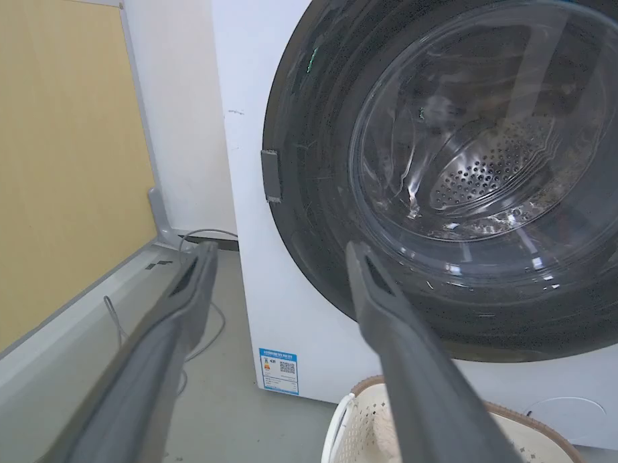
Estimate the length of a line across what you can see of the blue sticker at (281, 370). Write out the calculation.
Physical size: about 7.0 cm
Opposite edges: (261, 372), (297, 370)
Size in pixels = sqrt((297 - 261)^2 + (372 - 370)^2) = 36 px
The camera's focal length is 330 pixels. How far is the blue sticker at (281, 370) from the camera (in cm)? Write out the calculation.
Distance = focal length * physical size / size in pixels = 330 * 7.0 / 36 = 64.2 cm
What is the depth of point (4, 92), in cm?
64.0
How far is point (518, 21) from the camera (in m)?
0.299
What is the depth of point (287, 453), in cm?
56.2
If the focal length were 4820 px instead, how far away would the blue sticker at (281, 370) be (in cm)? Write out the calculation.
Distance = focal length * physical size / size in pixels = 4820 * 7.0 / 36 = 937.2 cm
